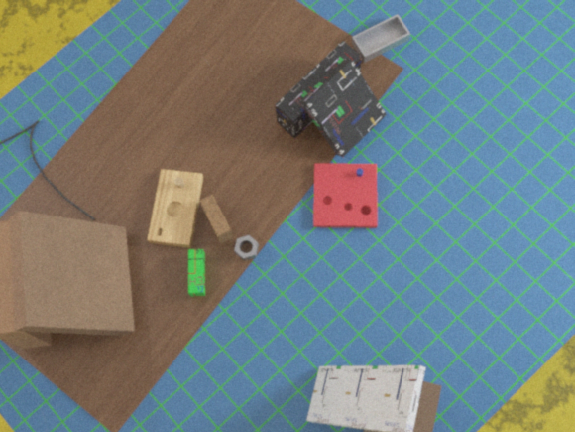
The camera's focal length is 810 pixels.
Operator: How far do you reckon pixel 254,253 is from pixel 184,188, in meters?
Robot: 0.122
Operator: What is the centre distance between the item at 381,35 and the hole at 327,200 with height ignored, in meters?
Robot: 0.231
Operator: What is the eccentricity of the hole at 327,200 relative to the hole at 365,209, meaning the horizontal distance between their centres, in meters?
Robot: 0.048
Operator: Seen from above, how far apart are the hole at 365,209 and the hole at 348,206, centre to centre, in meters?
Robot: 0.022
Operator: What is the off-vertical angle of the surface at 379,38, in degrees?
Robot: 89
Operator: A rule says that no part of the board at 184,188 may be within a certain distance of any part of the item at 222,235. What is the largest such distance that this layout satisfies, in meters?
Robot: 0.007
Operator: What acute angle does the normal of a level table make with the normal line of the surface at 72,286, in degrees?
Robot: 49
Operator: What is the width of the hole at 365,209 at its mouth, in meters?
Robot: 0.013
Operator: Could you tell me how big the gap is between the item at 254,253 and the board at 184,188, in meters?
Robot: 0.055
